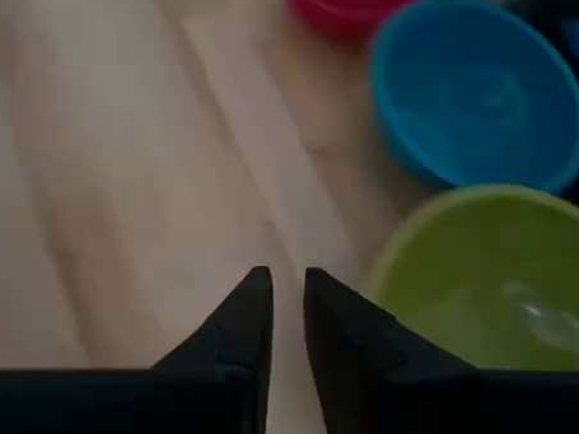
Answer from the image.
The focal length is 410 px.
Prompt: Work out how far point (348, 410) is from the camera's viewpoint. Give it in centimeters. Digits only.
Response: 7.4

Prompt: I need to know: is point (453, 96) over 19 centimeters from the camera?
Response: yes

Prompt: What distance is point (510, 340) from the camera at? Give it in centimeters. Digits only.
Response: 27.3

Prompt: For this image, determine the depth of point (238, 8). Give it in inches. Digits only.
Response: 13.2

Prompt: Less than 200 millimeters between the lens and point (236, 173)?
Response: no

